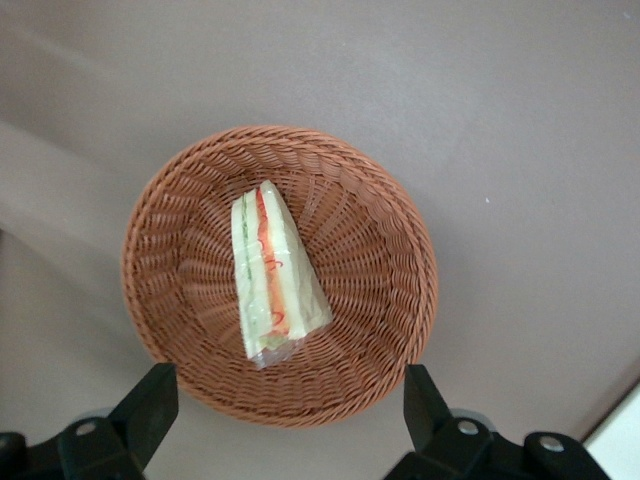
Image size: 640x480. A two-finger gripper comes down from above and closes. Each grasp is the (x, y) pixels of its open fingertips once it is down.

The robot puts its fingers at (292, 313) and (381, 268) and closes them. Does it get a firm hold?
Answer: No

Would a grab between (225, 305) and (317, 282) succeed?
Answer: Yes

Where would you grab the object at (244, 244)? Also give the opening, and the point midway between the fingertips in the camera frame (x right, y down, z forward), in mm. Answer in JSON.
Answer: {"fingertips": [[221, 309], [318, 272]], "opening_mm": 86, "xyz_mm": [-42, 36, 305]}

